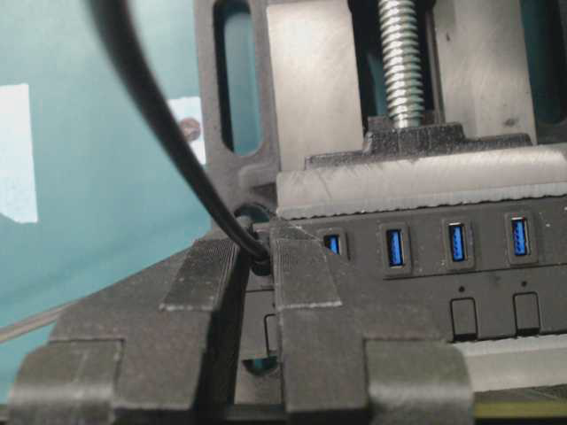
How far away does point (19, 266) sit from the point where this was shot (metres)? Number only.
0.255
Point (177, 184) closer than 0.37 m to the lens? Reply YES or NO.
YES
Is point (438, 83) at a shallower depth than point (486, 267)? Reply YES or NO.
NO
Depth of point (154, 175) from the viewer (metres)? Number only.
0.254
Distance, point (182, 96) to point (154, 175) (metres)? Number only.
0.037
